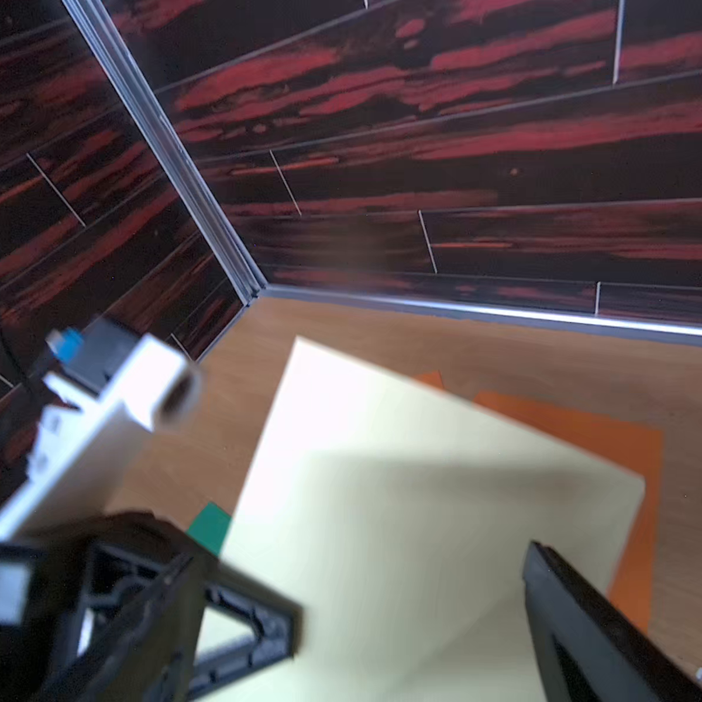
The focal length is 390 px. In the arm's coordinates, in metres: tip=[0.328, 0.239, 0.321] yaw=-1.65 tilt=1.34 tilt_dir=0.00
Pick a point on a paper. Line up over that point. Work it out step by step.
Paper: pixel (404, 491)
Where the gripper would land: (414, 649)
Error right in the image ≈ 0.006 m, ignoring height (the point only appears left of the landing spot because of the viewpoint)
Error up in the image ≈ 0.040 m
Image right, in the arm's axes = (cos(yaw), sin(yaw)) = (cos(-1.65), sin(-1.65)) = (-0.079, -0.997)
Image up, in the arm's axes = (-sin(yaw), cos(yaw)) = (0.997, -0.079)
Move = error right × image right + error up × image up = 0.006 × (-0.079, -0.997) + 0.040 × (0.997, -0.079) = (0.039, -0.009) m
Goal = tip + move = (0.328, 0.239) + (0.039, -0.009) = (0.367, 0.230) m
Distance to move = √(0.039² + (-0.009)²) = 0.040 m
Lined up to begin with (within 0.02 m)? 0.040 ≥ 0.02, so no
